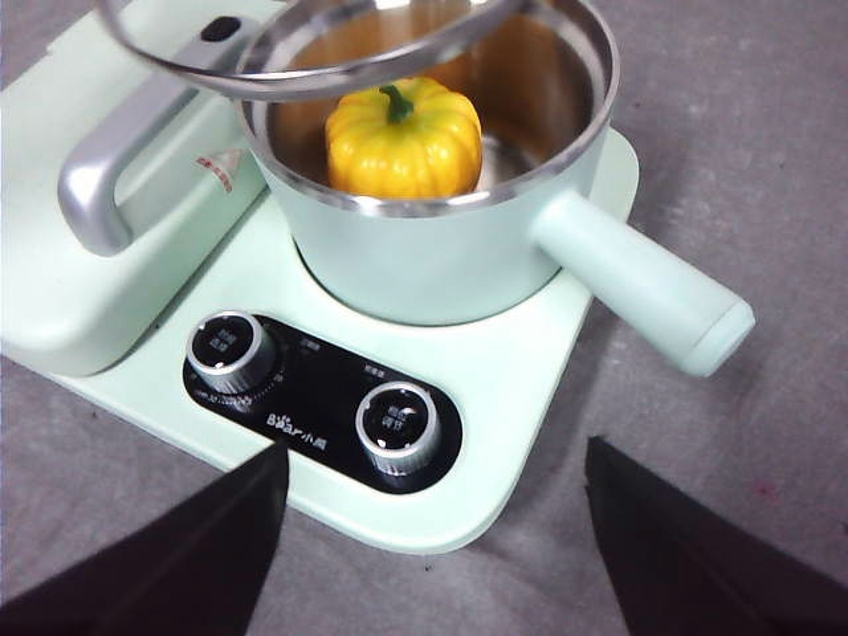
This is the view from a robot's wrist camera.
hand lateral shift for the yellow-orange pumpkin: left 0.6 in
Fingers up or down in cam image for the yellow-orange pumpkin: up
the yellow-orange pumpkin ahead of fingertips along the gripper's pointing direction: 7.4 in
